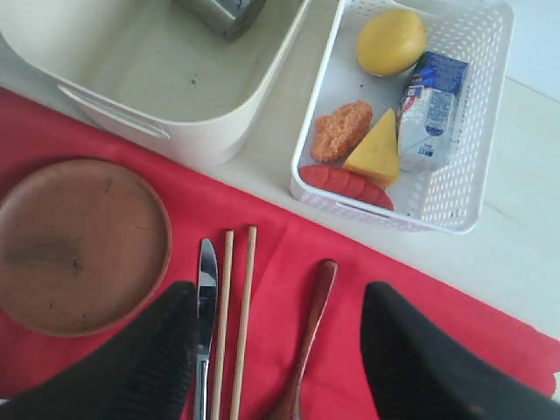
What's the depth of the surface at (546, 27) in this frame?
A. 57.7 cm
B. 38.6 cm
B
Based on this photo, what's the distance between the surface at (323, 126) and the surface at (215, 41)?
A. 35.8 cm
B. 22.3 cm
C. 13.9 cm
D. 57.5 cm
C
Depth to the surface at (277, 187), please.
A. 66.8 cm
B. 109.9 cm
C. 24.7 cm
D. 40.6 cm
D
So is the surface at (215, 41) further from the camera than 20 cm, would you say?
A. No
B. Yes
B
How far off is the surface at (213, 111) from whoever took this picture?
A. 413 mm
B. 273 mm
A
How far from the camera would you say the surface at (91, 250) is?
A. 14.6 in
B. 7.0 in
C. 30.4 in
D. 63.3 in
A
